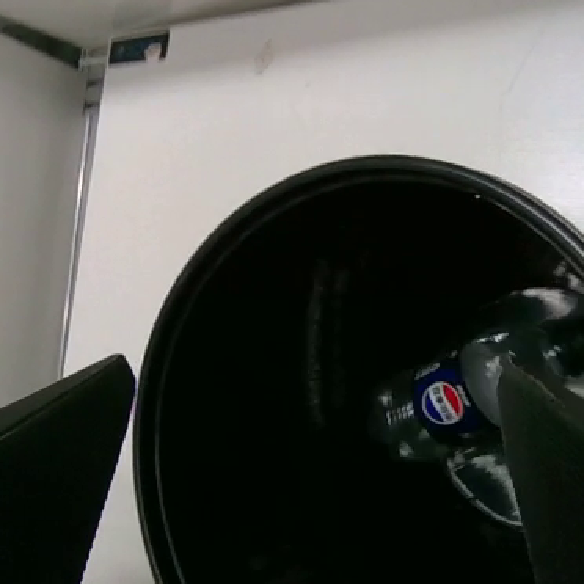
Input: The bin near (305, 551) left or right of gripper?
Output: left
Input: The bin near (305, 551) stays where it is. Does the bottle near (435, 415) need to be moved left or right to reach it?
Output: left
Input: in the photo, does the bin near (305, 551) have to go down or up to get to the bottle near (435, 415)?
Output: up
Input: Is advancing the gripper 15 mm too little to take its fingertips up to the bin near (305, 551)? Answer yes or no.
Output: Yes
